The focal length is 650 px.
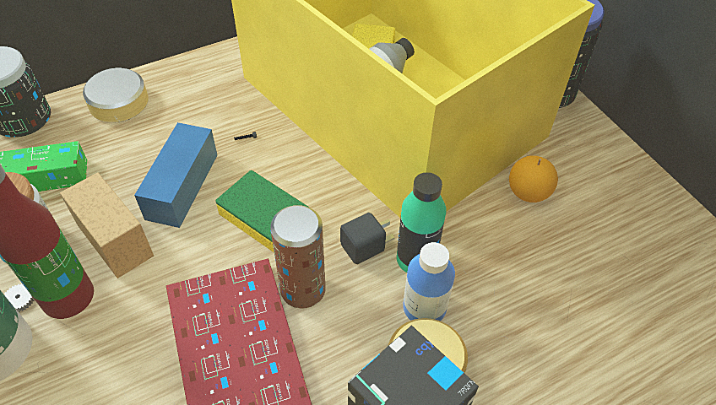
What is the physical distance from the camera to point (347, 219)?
836 mm

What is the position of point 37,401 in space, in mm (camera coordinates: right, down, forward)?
(-336, 208, 686)

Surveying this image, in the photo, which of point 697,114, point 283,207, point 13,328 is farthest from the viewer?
point 697,114

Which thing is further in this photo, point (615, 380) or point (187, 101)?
point (187, 101)

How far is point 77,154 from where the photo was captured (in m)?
0.847

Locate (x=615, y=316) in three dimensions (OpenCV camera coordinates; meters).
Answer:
(0.297, 0.132, 0.756)

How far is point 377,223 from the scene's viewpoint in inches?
30.71

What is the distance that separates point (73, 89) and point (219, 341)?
0.500 meters

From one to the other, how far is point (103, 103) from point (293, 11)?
322 mm

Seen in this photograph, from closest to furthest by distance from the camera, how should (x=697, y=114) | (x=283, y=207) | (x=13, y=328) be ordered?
(x=13, y=328) < (x=283, y=207) < (x=697, y=114)

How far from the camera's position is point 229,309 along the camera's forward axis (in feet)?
2.402

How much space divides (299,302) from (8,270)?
35.6 centimetres

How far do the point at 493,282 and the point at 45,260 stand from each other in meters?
0.495

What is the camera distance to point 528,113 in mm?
828

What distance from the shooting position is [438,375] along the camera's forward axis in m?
0.503

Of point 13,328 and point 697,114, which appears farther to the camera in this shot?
point 697,114

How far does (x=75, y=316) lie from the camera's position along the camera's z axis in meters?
0.747

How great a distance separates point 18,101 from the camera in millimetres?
871

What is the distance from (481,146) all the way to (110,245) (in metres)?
0.447

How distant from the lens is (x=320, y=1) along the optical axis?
998mm

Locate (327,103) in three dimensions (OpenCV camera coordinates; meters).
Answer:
(-0.039, -0.126, 0.830)

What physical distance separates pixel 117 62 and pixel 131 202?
57.5 centimetres
